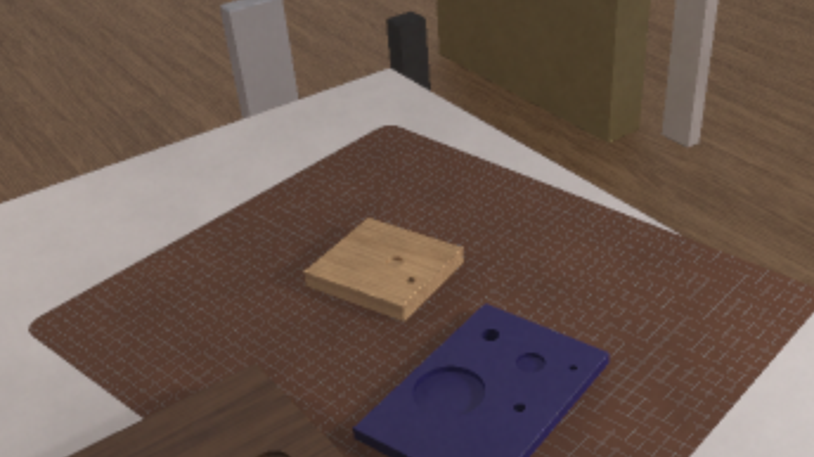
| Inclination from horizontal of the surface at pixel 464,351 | 0 deg |
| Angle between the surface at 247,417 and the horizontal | 0 deg |
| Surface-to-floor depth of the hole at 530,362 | 4 millimeters |
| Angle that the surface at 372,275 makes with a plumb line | 90 deg |
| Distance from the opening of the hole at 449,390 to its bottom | 5 millimeters |
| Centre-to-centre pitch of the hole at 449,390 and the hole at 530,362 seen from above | 63 millimeters |
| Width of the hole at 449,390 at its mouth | 50 millimeters |
